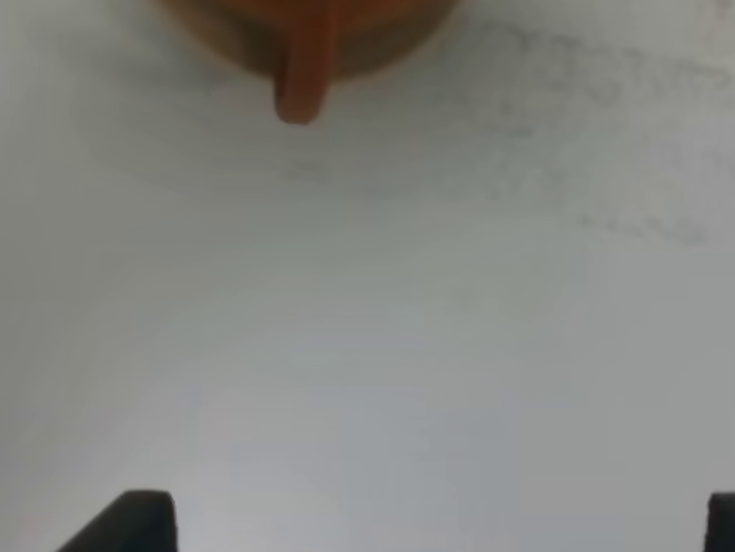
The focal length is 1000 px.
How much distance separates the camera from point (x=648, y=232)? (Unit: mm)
327
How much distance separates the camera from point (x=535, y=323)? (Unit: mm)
320
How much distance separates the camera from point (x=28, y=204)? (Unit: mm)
292
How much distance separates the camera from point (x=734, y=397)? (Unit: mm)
333
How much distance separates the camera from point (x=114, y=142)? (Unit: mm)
296
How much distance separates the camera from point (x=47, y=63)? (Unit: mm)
292
